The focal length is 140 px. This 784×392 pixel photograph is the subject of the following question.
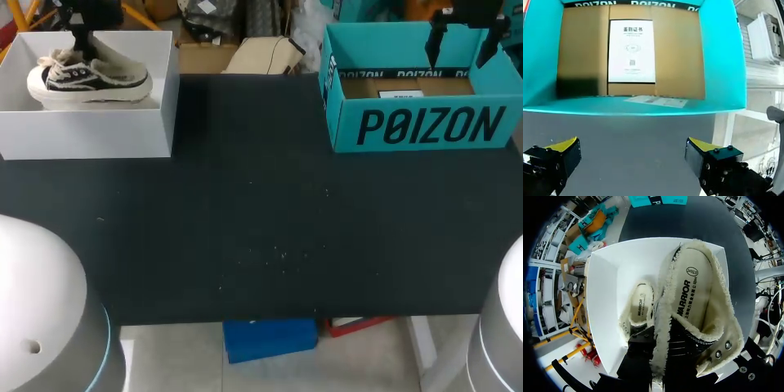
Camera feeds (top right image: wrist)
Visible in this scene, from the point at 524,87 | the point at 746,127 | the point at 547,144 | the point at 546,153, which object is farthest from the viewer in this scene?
the point at 746,127

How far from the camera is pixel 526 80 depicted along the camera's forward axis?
0.603 feet

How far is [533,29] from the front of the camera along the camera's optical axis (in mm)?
182

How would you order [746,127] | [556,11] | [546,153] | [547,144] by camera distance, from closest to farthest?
[546,153] < [556,11] < [547,144] < [746,127]

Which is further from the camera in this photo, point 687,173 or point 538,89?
point 687,173

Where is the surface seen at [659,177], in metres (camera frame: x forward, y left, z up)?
(0.372, -0.023, -0.232)

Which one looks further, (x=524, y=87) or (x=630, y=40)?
(x=630, y=40)

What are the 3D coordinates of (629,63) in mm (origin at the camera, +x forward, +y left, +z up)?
(337, 58, 84)

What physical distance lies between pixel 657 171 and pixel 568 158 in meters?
0.337

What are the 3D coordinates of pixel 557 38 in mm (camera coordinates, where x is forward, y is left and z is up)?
(288, 245, 154)

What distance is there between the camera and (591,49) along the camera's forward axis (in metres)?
0.320

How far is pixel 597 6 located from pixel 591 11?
0.022 metres

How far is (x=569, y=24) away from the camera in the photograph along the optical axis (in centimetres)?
30.2

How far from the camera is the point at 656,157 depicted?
0.365 meters

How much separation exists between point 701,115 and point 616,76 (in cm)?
24.4

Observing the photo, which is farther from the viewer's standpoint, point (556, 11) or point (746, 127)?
point (746, 127)

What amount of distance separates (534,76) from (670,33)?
333 mm

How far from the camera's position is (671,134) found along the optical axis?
36.5cm

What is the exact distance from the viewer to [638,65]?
34.0cm

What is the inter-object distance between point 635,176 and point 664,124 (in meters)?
0.173

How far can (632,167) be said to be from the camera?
0.357 m

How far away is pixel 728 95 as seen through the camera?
10.62 inches

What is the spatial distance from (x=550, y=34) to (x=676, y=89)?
34.3cm
